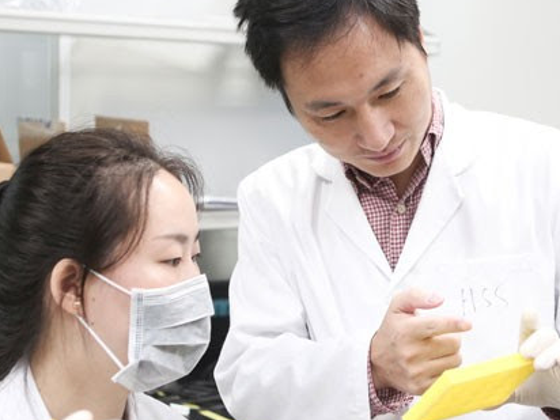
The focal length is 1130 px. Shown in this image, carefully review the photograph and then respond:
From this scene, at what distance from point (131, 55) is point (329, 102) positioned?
1.34 m

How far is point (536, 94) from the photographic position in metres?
3.41

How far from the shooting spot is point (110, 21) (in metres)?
2.45

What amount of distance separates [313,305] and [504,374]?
1.84 ft

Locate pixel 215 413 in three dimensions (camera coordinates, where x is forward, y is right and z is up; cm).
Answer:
(240, -14, -43)

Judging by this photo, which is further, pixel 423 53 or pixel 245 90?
pixel 245 90

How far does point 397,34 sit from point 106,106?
4.44ft

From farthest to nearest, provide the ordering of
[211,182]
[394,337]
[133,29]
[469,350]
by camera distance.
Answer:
1. [211,182]
2. [133,29]
3. [469,350]
4. [394,337]

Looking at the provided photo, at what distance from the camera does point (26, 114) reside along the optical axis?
8.85 feet

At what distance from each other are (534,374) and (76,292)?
1.97 feet

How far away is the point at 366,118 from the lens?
1.52 metres

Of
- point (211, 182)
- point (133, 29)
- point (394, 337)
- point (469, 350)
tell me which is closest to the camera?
point (394, 337)

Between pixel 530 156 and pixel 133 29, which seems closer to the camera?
pixel 530 156

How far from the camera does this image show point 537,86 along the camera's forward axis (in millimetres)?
3416

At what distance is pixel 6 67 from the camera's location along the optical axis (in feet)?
8.74

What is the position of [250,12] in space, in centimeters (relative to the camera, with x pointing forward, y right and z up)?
(162, -4, 28)

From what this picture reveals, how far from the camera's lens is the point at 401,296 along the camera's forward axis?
1422 millimetres

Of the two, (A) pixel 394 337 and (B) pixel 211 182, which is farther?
(B) pixel 211 182

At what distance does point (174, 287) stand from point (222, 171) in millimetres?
1473

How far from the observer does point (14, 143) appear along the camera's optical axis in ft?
8.75

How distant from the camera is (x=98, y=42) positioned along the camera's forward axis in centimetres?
273

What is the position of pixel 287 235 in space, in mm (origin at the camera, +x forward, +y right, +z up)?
(1767, 12, -40)

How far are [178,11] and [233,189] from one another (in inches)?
18.7
